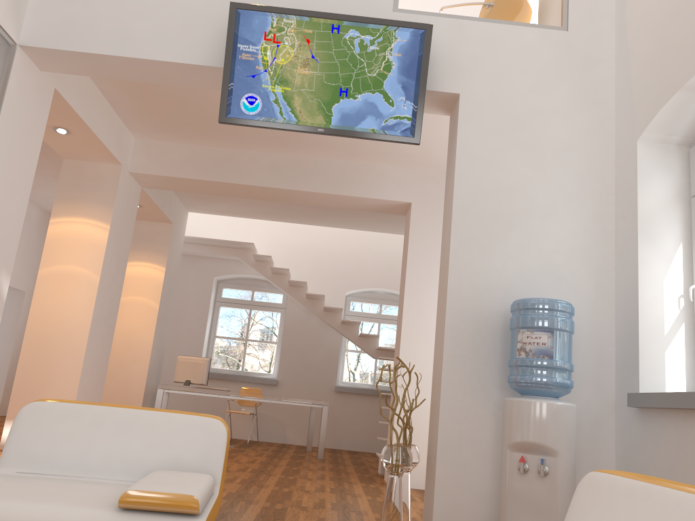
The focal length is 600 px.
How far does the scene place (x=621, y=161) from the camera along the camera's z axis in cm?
412

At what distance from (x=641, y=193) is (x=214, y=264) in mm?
7842

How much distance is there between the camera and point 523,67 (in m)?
4.36

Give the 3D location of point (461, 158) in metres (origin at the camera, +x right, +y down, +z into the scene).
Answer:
(0.79, -0.71, 4.18)

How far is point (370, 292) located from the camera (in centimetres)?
1080

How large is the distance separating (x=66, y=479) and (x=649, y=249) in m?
3.44

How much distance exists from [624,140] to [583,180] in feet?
1.23

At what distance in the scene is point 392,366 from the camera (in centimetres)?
1225

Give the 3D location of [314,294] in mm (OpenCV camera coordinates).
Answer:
(-507, 528, 9276)

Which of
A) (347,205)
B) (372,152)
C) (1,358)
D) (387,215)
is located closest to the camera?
(372,152)

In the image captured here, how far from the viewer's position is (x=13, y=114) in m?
4.30

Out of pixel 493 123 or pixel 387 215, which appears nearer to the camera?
pixel 493 123

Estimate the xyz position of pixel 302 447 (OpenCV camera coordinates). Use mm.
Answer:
(-713, 2952, 9503)

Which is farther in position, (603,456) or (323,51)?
(323,51)

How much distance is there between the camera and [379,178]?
673 centimetres

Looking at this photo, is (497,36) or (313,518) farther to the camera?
(497,36)

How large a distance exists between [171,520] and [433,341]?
181 inches

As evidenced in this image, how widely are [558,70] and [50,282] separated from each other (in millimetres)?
5149

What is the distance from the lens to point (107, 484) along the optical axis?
2.44 metres

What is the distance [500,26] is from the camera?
14.5ft

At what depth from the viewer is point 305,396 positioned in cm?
1001

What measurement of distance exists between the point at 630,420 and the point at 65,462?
10.2ft

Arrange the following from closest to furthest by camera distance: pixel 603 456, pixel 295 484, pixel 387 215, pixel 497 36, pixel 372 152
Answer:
pixel 603 456, pixel 497 36, pixel 295 484, pixel 372 152, pixel 387 215
